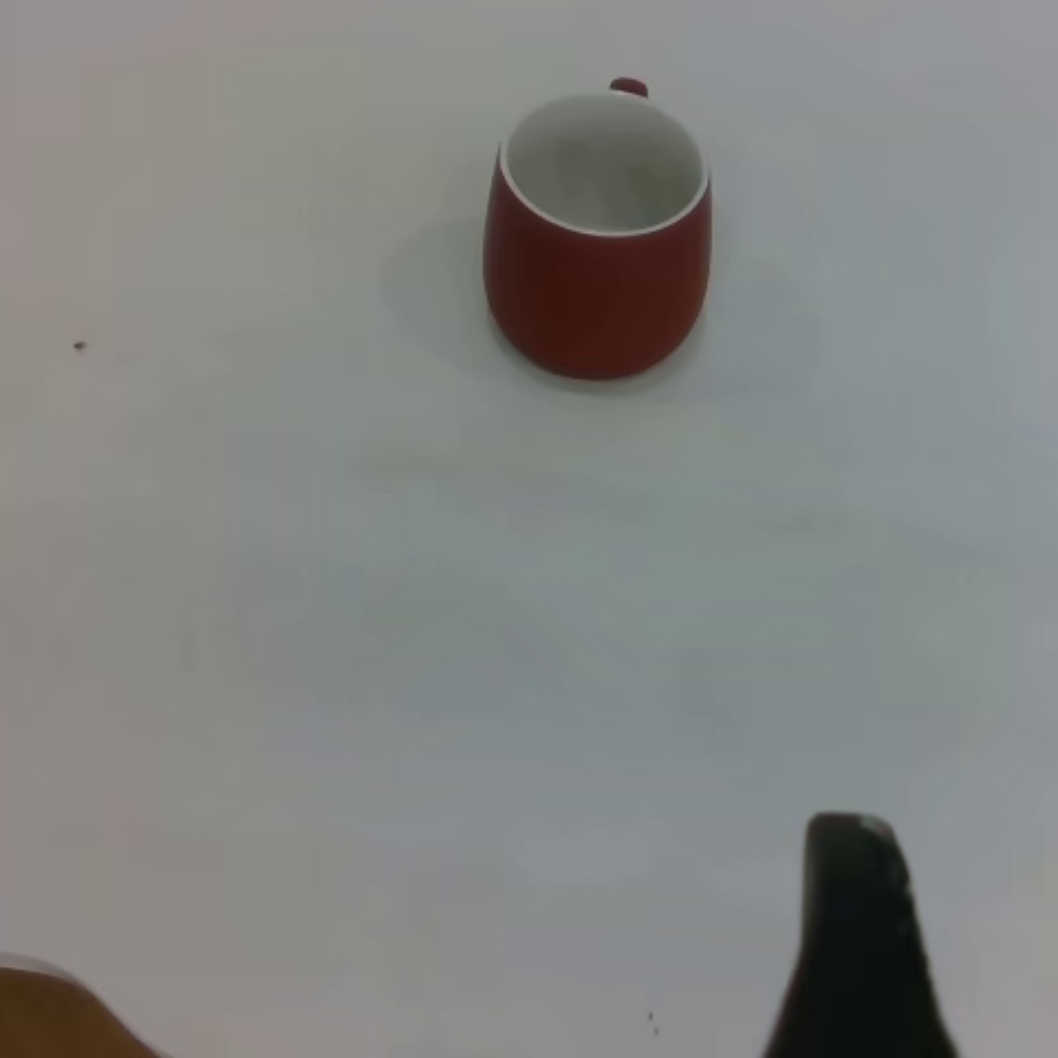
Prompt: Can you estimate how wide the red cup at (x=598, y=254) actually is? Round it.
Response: 4in

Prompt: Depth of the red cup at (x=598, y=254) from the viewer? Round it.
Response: 20in

